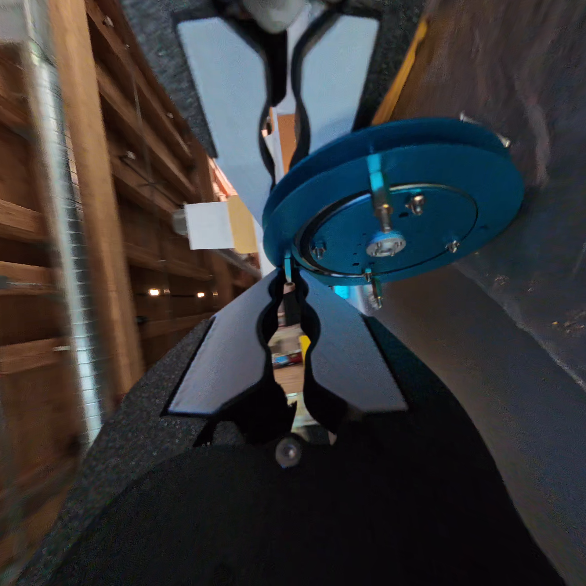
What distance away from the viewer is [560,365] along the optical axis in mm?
107

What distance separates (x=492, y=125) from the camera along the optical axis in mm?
120

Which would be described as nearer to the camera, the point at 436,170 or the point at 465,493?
the point at 465,493

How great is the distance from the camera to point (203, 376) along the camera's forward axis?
7.2 cm

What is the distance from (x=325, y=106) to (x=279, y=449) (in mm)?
115

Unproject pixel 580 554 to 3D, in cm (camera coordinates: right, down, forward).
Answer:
(13.2, 12.0, 11.3)

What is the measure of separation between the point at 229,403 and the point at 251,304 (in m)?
0.044

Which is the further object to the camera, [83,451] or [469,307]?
[83,451]

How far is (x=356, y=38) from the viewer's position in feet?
0.267

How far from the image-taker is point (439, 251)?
13.8cm

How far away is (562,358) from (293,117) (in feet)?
1.197

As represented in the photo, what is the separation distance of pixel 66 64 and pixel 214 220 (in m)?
3.239

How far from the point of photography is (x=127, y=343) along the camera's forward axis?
110.52 inches

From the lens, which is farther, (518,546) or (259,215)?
(259,215)

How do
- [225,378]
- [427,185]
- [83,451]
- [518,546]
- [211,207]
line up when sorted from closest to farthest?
1. [518,546]
2. [225,378]
3. [427,185]
4. [211,207]
5. [83,451]

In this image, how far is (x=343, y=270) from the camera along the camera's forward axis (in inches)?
6.22

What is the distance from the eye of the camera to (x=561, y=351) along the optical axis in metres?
0.106

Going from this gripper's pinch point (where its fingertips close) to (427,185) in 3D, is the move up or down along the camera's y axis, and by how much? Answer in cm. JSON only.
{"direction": "up", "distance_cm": 2.6}

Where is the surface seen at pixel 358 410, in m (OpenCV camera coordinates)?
(0.017, 0.030, 0.064)

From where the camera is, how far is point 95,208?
8.806ft

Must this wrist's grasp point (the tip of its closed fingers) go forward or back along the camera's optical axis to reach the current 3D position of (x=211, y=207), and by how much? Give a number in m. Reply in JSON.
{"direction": "forward", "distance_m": 1.212}

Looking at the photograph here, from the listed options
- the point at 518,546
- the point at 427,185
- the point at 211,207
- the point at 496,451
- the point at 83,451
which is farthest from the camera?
the point at 83,451

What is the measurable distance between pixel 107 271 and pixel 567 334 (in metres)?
3.361

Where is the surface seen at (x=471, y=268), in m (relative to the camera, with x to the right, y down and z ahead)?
(0.108, -0.015, 0.149)

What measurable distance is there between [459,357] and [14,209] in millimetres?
3341

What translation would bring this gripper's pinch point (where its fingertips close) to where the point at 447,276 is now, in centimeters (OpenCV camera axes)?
(10.8, 0.3, 2.0)

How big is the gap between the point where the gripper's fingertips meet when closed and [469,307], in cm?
11.5
